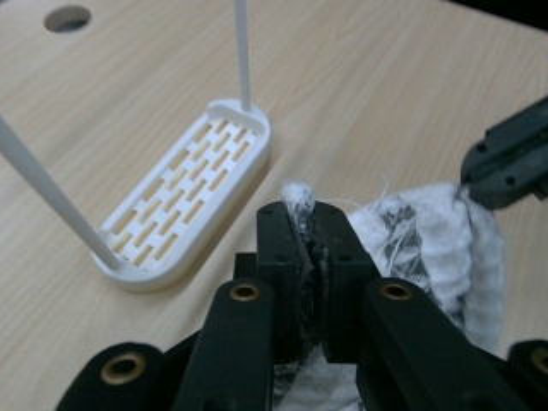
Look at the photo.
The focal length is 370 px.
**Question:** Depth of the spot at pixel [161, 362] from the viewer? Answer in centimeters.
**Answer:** 5.7 cm

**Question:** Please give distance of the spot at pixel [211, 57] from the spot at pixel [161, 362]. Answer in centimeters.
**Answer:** 35.7 cm

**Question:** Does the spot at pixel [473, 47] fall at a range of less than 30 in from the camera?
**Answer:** Yes

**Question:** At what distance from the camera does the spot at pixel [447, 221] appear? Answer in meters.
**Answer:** 0.108 m

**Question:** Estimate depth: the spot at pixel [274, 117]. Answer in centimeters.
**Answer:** 33.0 cm

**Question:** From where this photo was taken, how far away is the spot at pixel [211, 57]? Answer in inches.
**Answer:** 14.5 in

